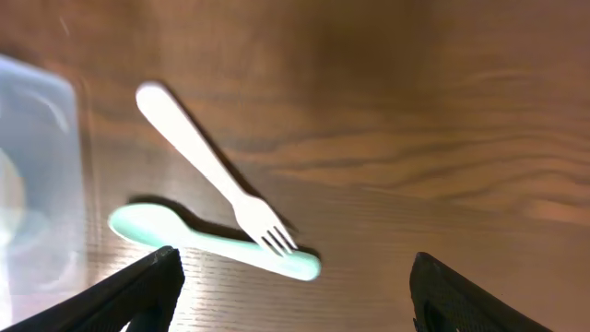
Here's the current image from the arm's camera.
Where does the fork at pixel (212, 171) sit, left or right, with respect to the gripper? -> The fork at pixel (212, 171)? left.
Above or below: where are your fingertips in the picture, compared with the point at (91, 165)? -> The fingertips appear below the point at (91, 165) in the picture.
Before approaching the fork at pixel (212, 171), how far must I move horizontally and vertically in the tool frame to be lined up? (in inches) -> The alignment correction needed for the fork at pixel (212, 171) in the end effector's frame is 2.4 in left and 1.0 in down.
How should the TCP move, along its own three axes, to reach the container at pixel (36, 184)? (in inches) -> It's 7.2 in left, 1.2 in down and 4.5 in forward in the gripper's frame.
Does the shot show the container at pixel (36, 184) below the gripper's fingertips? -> No.
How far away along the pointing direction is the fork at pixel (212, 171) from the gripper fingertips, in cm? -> Still 12.9 cm.
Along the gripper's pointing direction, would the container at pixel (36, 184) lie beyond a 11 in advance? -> No.
